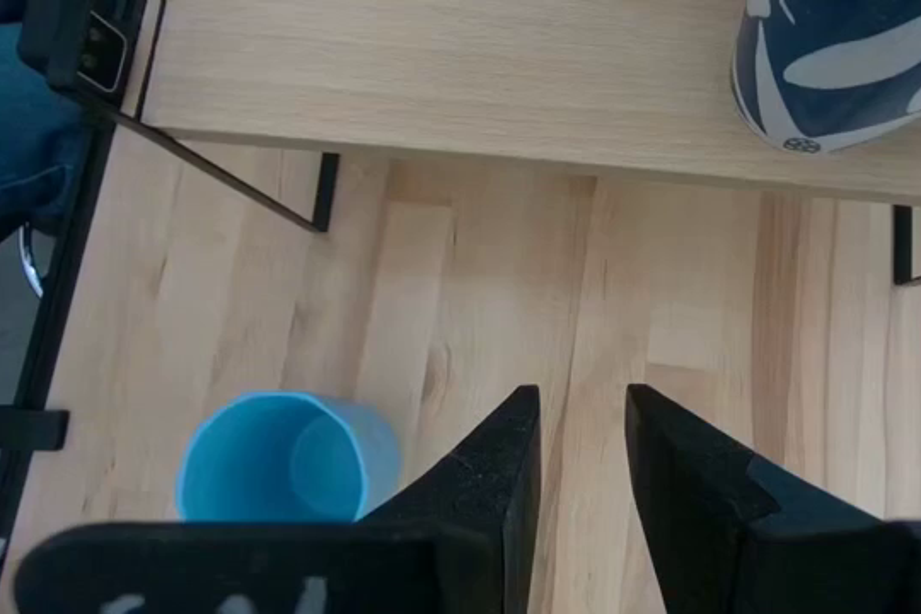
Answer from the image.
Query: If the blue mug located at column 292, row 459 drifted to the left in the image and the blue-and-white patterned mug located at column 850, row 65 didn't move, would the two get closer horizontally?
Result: no
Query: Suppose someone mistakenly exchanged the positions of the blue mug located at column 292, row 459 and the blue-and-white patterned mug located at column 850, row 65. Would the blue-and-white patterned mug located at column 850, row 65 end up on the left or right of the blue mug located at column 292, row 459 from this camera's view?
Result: left
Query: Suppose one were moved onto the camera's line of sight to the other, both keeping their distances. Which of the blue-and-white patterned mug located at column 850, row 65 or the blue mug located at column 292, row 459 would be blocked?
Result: the blue mug
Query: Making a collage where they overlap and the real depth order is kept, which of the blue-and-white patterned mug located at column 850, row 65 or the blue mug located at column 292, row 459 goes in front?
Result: the blue-and-white patterned mug
